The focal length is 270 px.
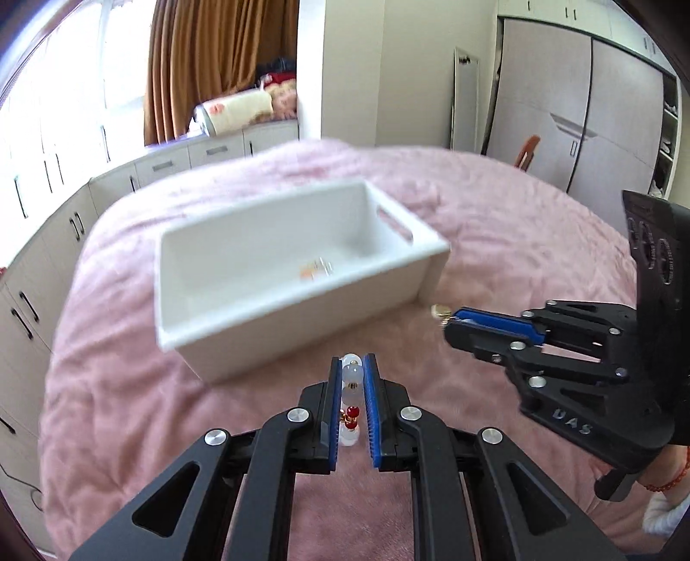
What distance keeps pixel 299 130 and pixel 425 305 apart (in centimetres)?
165.8

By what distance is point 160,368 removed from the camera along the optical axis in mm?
236

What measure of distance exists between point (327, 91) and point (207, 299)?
138.7cm

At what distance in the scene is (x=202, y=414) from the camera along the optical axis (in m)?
0.212

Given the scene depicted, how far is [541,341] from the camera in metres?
0.122

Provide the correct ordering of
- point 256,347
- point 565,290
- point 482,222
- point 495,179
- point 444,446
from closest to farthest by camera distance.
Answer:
1. point 444,446
2. point 256,347
3. point 565,290
4. point 482,222
5. point 495,179

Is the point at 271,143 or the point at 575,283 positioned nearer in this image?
the point at 575,283

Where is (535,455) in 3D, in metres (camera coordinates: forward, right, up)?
(0.191, 0.201, -0.168)

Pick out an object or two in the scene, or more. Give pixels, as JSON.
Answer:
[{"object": "fluffy pink blanket", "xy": [130, 410]}, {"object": "white rectangular plastic bin", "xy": [298, 276]}]

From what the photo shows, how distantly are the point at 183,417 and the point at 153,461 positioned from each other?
2.36 inches

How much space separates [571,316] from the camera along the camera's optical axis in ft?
0.412

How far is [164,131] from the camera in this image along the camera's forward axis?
1276mm

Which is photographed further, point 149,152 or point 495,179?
point 149,152

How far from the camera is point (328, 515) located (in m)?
0.161

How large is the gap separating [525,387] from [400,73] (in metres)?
1.983

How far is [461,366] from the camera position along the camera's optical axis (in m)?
0.272

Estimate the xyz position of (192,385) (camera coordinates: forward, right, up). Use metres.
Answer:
(0.231, -0.161, -0.091)

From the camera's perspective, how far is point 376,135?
153.7 cm
